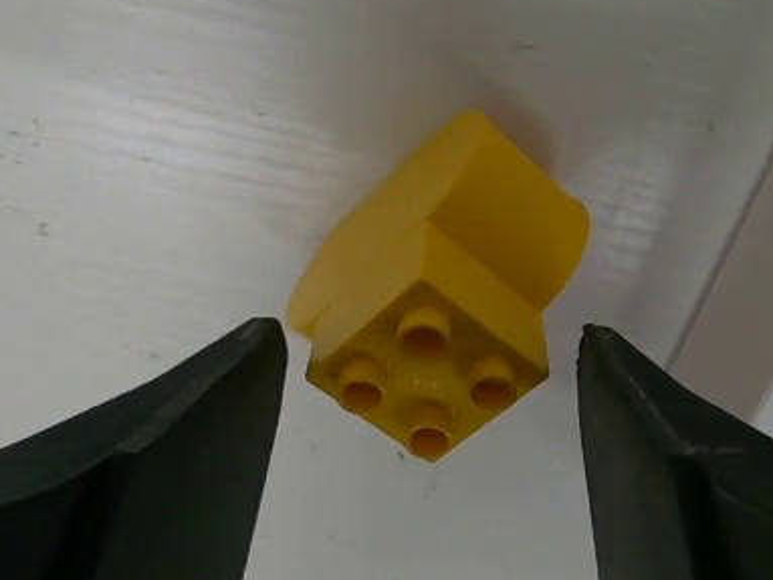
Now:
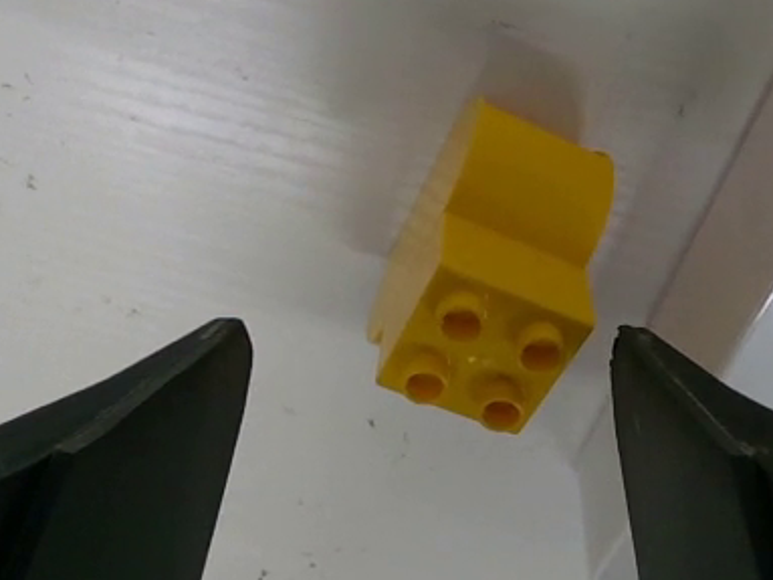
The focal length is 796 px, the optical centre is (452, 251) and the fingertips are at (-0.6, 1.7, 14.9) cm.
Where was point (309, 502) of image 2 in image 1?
[339, 537]
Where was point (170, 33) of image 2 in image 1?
[181, 71]
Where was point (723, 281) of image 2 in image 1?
[765, 300]
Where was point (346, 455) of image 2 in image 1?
[374, 489]
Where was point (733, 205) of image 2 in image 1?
[769, 219]
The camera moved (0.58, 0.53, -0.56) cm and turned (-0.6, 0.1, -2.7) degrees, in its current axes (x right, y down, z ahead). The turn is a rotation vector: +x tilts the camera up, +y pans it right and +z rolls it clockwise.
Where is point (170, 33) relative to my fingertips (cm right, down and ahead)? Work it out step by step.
Same point in image 1: (181, 71)
Lens distortion: small
With the camera's turn undone = (181, 71) rotated by (0.6, -0.1, 2.7) degrees = (188, 49)
Shift in x = 188 - 170 = 18 px
Pixels from centre = 188 - 452 = -264 px
Depth = (focal length * move right - pixels from centre * move ahead) / shift = (796 * 0.58 - (-264) * (-0.56)) / 18 = (461.68 - 147.84) / 18 = 313.84 / 18 = 17.4 cm
Right of the camera = (x - centre x) * depth / focal length = (170 - 452) * 17.4 / 796 = -6.2 cm
Down from the camera = (y - centre y) * depth / focal length = (33 - 251) * 17.4 / 796 = -4.8 cm
Offset = (right, down, depth) - fingertips = (-6.2, -4.8, 17.4) - (-0.6, 1.7, 14.9) = (-5.6, -6.5, 2.5) cm
Is that point where the fingertips would close? no
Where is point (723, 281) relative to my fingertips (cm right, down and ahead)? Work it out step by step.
Same point in image 1: (765, 300)
Lens distortion: small
With the camera's turn undone = (765, 300) rotated by (0.6, -0.1, 2.7) degrees = (761, 306)
Shift in x = 761 - 723 = 38 px
Pixels from centre = 761 - 452 = 309 px
Depth = (focal length * move right - pixels from centre * move ahead) / shift = (796 * 0.58 - 309 * (-0.56)) / 38 = (461.68 - (-173.04)) / 38 = 634.72 / 38 = 16.7 cm
Right of the camera = (x - centre x) * depth / focal length = (723 - 452) * 16.7 / 796 = 5.7 cm
Down from the camera = (y - centre y) * depth / focal length = (281 - 251) * 16.7 / 796 = 0.6 cm
Offset = (right, down, depth) - fingertips = (5.7, 0.6, 16.7) - (-0.6, 1.7, 14.9) = (6.3, -1.1, 1.8) cm
Is that point where the fingertips would close? no
